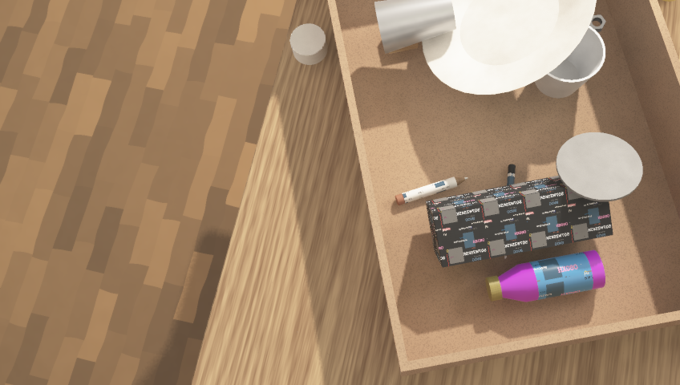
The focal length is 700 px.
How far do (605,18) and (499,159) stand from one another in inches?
10.35

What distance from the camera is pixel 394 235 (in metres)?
0.93

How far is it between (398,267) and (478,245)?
0.12 m

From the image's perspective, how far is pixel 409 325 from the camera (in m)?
0.89

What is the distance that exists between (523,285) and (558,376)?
124 mm

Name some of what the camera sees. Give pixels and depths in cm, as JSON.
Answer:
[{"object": "cup", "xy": [413, 21], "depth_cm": 90.8}, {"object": "cylinder", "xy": [309, 44], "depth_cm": 99.3}, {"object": "coaster", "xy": [599, 167], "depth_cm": 83.7}, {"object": "bottle", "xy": [548, 277], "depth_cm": 85.0}]

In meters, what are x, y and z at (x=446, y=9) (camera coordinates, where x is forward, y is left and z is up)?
(0.906, -0.137, 0.236)

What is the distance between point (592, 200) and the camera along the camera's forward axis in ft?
2.75

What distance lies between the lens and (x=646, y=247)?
89.7cm

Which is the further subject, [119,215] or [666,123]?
[119,215]

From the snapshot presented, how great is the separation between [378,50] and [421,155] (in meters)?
0.17

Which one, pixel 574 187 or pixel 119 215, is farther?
pixel 119 215

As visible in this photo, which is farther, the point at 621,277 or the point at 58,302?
the point at 58,302

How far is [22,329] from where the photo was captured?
1.58m

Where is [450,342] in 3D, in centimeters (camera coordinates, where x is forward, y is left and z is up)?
(88.4, -13.9, -18.8)

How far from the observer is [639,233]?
903 mm

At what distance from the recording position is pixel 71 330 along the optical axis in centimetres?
157.0

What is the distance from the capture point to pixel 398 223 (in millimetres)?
934
